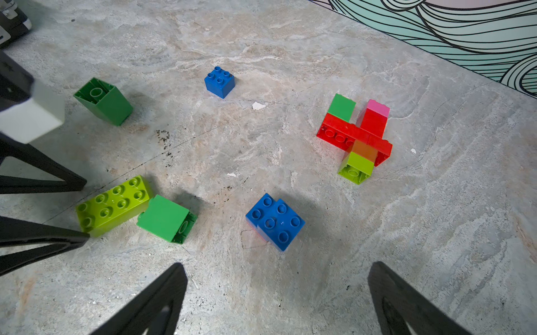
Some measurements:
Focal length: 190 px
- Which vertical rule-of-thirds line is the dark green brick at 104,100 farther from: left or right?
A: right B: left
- A
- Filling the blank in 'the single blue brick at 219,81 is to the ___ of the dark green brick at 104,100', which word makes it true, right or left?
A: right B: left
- A
